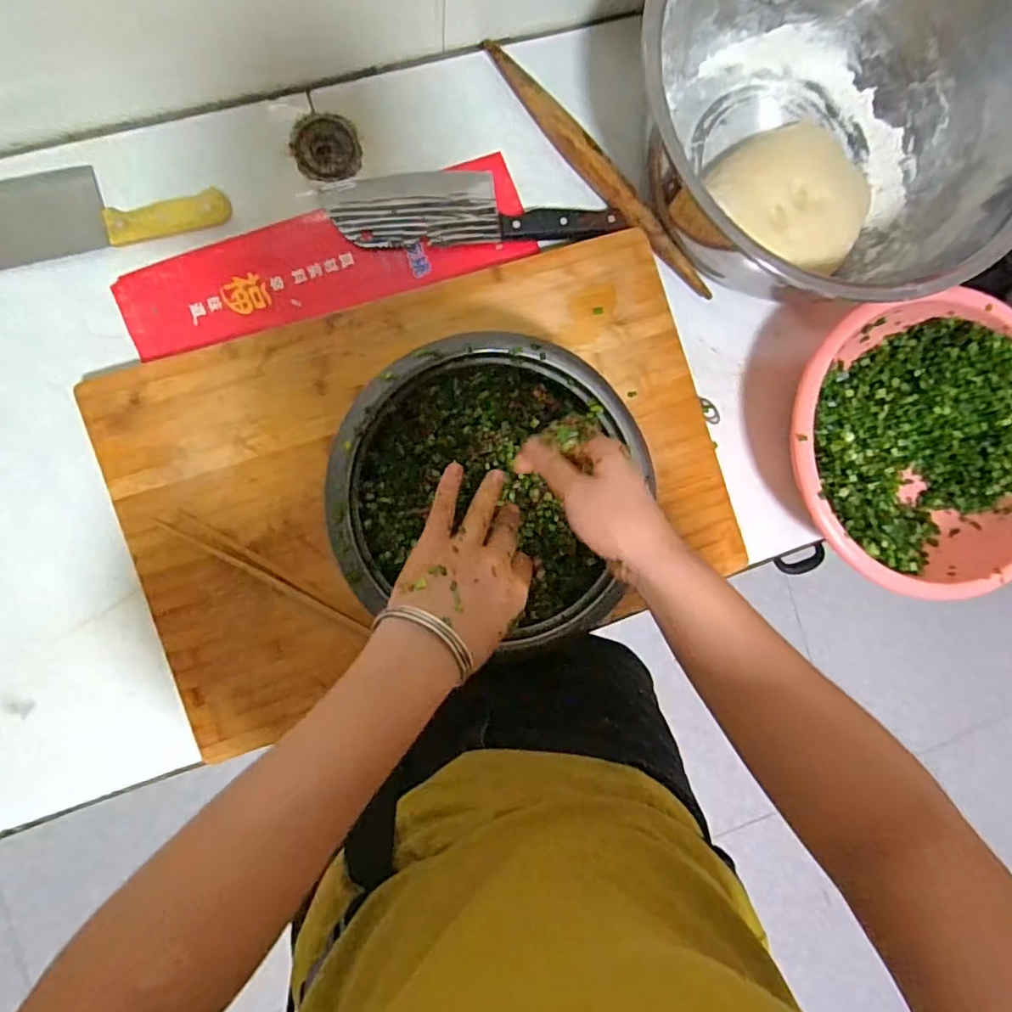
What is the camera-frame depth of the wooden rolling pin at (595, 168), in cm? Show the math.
Edge pixels: (484, 40), (707, 298)
True size parallel to the image plane ≈ 35.1 cm
Size in the image = √((707 − 484)² + (298 − 40)²) = 341 px
Focal length ≈ 590 px
Distance = focal length × true size / size in the image = 590 × 35.1 / 341 = 60.7 cm
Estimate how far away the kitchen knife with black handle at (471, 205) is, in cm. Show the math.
Edge pixels: (332, 225), (614, 210)
True size parallel to the image plane ≈ 28.7 cm
Size in the image = √((614 − 332)² + (225 − 210)²) = 282 px
Distance = focal length × true size / size in the image = 590 × 28.7 / 282 = 60.0 cm
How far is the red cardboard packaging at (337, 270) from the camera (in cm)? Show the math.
Edge pixels: (127, 327), (520, 200)
True size parallel to the image plane ≈ 41.0 cm
Size in the image = √((520 − 127)² + (327 − 200)²) = 413 px
Distance = focal length × true size / size in the image = 590 × 41.0 / 413 = 58.6 cm
